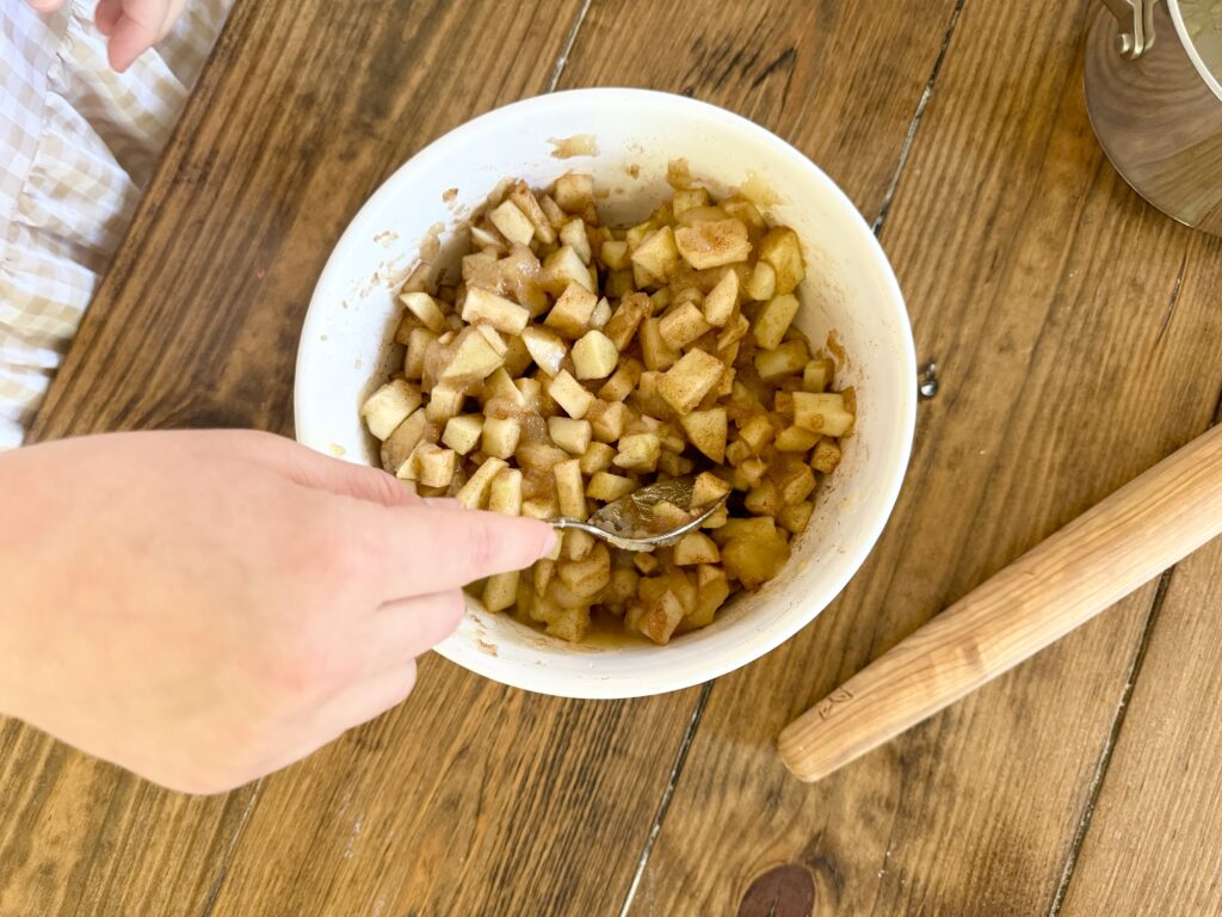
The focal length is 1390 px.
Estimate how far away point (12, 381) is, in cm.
57.8
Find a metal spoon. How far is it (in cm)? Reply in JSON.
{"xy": [641, 516], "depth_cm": 54.3}
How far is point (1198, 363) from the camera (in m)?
0.587
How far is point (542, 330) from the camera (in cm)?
54.7
